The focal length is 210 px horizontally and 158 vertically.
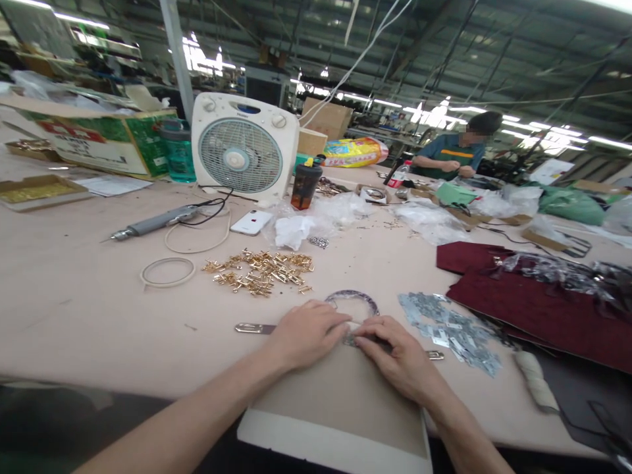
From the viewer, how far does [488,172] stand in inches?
211.42

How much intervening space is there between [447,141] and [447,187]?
99.8cm

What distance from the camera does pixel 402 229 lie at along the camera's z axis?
77.8 cm

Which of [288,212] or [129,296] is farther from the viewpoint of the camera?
[288,212]

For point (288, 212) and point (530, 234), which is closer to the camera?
point (288, 212)

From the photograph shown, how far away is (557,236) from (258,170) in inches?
52.93

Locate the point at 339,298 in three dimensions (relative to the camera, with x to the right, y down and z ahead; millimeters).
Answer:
(49, 170, 429)

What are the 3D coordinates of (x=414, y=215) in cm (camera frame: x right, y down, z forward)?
(41.2, -11.9, 85.6)

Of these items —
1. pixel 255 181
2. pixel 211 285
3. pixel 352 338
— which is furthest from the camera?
pixel 255 181

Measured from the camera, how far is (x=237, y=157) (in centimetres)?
60.5

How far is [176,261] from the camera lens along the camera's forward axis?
42.9 centimetres

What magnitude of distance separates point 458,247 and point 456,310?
13.25 inches

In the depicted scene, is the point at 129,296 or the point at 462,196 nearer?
the point at 129,296

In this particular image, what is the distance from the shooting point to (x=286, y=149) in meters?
0.582

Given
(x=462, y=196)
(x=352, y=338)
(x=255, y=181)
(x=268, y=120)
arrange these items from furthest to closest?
1. (x=462, y=196)
2. (x=255, y=181)
3. (x=268, y=120)
4. (x=352, y=338)

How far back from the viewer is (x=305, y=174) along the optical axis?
62.8 centimetres

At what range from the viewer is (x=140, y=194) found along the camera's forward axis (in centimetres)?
62.0

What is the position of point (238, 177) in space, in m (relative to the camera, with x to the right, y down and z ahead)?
(-0.253, -0.258, 0.669)

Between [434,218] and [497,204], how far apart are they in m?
0.487

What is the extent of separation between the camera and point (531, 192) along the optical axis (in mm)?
1303

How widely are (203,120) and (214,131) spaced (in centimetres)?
4.1

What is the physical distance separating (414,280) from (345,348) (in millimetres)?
316

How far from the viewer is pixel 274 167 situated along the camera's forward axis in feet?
2.082
